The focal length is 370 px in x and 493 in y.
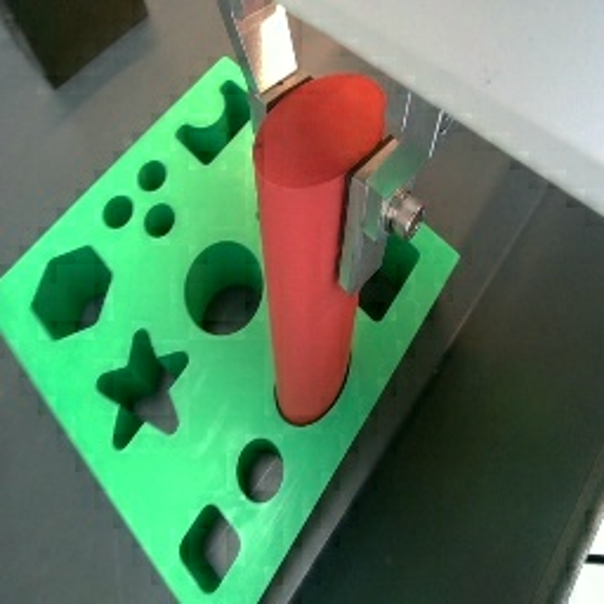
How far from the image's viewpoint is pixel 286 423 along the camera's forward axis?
218 mm

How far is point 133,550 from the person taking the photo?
0.24 m

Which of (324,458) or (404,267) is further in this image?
(404,267)

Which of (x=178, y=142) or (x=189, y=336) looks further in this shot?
(x=178, y=142)

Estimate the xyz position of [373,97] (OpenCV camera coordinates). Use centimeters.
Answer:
(2.8, -5.5, 13.0)

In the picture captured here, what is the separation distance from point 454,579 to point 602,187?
12.5 cm

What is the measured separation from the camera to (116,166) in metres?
0.28

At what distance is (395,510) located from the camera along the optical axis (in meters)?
0.21

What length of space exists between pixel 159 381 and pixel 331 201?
205 millimetres

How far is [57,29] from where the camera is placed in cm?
34.9

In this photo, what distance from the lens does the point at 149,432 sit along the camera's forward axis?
216 millimetres

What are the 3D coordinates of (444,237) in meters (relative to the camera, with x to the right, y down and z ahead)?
(0.128, -0.043, 0.315)

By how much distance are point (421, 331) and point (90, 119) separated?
13.53 inches

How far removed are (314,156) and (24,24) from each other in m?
0.36

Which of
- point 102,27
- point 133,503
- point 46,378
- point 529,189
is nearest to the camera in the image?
point 133,503

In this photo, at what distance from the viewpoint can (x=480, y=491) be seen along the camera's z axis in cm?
16.2

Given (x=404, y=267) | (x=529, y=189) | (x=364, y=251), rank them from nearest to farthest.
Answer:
(x=364, y=251), (x=404, y=267), (x=529, y=189)

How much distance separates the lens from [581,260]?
20.8 centimetres

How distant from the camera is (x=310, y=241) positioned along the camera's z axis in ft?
0.41

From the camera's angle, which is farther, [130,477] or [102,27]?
[102,27]

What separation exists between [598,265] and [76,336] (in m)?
0.30

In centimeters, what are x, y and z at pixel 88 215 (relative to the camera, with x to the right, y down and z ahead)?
(-14.9, -4.8, 26.4)
